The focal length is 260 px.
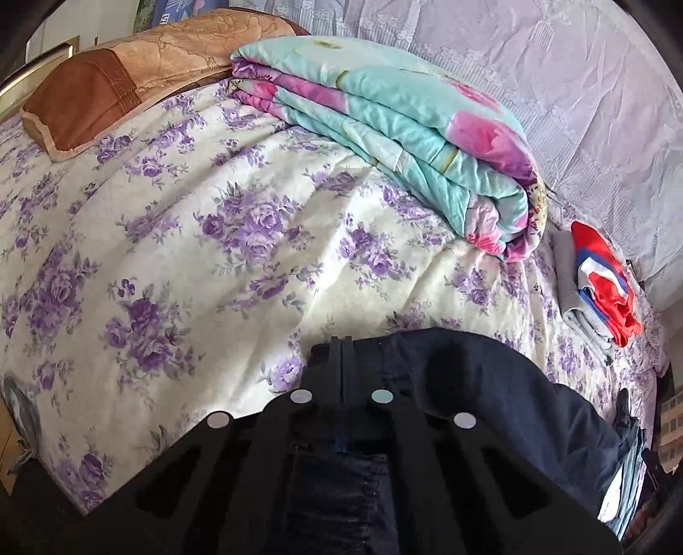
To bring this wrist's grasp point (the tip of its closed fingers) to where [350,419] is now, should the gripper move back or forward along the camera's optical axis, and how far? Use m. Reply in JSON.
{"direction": "back", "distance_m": 0.058}

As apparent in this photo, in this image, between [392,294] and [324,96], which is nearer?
[392,294]

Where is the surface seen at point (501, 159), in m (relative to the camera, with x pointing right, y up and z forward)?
(0.157, 0.117, 0.200)

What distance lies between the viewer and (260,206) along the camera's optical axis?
175 mm

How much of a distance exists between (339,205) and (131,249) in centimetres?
15.4

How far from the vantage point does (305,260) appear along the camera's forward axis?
16.4cm

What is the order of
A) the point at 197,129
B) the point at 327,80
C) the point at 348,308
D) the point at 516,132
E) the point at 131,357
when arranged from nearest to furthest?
the point at 131,357 < the point at 348,308 < the point at 197,129 < the point at 327,80 < the point at 516,132

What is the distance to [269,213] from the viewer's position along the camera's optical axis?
0.17 m

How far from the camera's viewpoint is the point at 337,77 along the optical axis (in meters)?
0.22

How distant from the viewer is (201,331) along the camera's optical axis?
4.76 inches

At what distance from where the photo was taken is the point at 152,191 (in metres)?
0.15

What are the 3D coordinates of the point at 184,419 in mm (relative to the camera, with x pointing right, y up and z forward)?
(-71, -64, 93)

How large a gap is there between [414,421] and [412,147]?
0.25 m

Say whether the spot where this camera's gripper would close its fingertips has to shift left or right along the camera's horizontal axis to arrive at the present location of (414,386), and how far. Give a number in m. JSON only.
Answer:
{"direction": "right", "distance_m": 0.040}

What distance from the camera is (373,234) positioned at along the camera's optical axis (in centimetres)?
20.3

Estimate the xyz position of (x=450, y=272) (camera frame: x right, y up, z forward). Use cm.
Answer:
(9.7, 0.7, 21.4)

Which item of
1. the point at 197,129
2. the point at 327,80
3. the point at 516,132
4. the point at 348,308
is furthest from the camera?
the point at 516,132

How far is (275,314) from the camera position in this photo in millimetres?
139

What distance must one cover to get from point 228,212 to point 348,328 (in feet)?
0.36

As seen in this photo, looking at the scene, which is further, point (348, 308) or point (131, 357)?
point (348, 308)

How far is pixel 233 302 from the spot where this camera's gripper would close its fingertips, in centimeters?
6.2

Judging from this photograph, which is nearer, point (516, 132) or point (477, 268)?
point (477, 268)

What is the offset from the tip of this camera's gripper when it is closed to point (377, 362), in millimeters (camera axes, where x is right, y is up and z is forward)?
(20, -8, 2)

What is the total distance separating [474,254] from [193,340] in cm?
25.1

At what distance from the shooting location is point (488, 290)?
0.717 feet

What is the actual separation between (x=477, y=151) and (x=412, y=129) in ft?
0.22

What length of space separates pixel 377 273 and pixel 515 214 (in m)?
0.17
